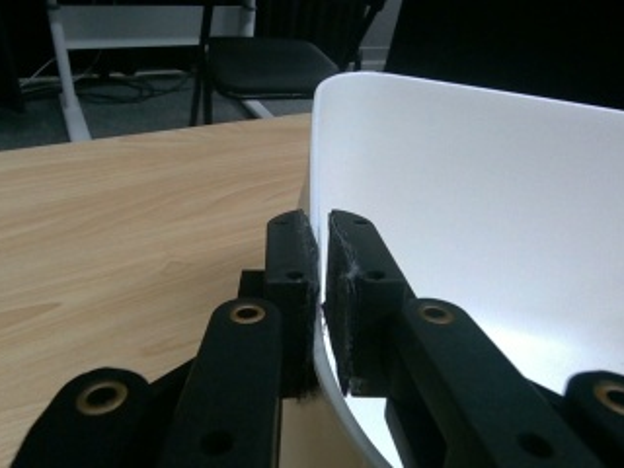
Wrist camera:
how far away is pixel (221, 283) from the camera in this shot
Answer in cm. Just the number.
27.8
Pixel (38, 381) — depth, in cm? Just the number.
20.4
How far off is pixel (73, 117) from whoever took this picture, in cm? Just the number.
150.6
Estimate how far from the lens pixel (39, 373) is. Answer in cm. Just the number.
20.7
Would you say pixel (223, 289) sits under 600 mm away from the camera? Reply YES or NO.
YES
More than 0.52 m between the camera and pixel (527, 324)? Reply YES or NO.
NO
